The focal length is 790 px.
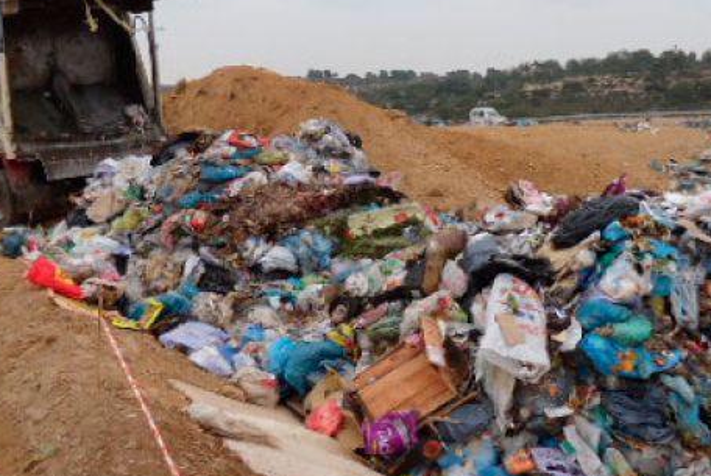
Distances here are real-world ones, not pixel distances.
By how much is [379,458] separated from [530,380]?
92 centimetres

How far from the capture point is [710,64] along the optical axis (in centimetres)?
4316

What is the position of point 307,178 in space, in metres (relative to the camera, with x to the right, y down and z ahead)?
(-0.48, -0.60, 7.93)

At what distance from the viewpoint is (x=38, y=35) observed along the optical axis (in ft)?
29.8

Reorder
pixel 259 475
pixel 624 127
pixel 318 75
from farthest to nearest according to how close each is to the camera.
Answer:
1. pixel 318 75
2. pixel 624 127
3. pixel 259 475

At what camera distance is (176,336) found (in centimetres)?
566

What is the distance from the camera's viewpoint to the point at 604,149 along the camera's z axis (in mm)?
16225

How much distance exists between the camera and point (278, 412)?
493cm

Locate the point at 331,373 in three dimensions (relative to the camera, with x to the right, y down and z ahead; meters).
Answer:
(-0.15, 0.84, 5.05)

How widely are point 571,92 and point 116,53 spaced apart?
116 ft

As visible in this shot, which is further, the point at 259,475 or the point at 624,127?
the point at 624,127

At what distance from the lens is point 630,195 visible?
6081mm

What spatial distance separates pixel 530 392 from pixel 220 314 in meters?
2.59

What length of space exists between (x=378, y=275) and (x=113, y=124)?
195 inches

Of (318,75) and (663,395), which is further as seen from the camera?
(318,75)

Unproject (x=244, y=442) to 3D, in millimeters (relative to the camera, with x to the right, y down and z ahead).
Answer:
(-529, 959, 3819)

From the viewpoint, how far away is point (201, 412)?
3.94m

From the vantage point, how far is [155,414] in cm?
376

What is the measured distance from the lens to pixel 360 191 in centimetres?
741

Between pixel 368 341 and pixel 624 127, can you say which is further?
pixel 624 127

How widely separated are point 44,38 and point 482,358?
708 cm

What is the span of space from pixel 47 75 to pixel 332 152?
11.6 feet

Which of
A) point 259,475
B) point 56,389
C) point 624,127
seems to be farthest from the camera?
point 624,127
